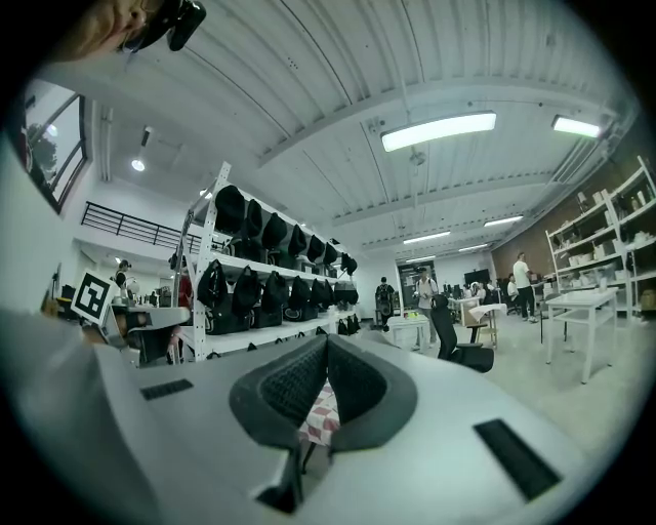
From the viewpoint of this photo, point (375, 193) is 8.1 ft away.
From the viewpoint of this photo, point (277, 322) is 3.7 ft away.
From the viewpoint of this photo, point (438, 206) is 9.1 ft away.
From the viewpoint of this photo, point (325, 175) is 6.8 ft away.
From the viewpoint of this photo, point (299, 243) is 3.8 ft away.
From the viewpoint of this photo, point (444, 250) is 13.9 ft away.
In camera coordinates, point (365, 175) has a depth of 6.8 ft.
